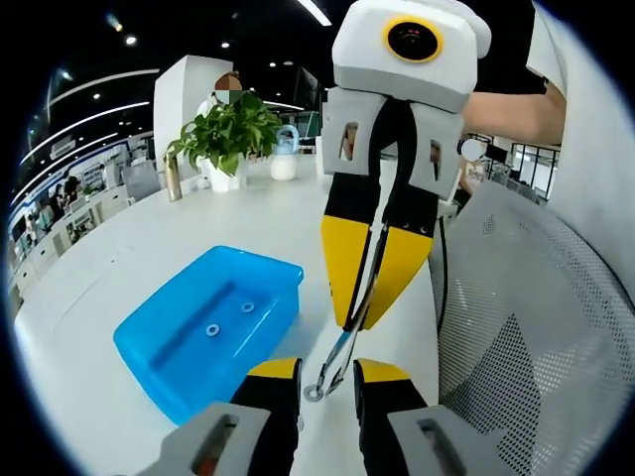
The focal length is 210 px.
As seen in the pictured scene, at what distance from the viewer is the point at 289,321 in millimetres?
193

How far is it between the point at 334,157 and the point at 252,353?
143 mm

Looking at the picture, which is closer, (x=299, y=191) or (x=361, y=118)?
(x=361, y=118)

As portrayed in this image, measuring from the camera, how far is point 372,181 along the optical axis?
90mm

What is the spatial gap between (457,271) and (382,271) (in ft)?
0.72

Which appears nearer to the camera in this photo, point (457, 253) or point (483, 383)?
point (483, 383)

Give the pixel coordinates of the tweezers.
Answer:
(344, 338)

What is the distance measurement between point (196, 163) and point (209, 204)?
23.6cm

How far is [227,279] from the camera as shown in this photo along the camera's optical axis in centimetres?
23.1

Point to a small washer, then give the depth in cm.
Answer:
[315,394], 14.2 cm

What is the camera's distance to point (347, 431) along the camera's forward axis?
0.12 m

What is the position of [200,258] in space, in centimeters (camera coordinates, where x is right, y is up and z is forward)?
(-14.4, 0.0, 19.9)

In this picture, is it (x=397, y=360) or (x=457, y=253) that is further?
(x=457, y=253)

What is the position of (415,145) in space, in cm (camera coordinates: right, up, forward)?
(4.3, 5.8, 8.9)

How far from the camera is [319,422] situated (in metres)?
0.12

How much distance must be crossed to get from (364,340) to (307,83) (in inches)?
79.28

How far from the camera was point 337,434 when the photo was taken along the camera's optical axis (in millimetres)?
112

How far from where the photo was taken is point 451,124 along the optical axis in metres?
0.09

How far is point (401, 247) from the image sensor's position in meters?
0.08
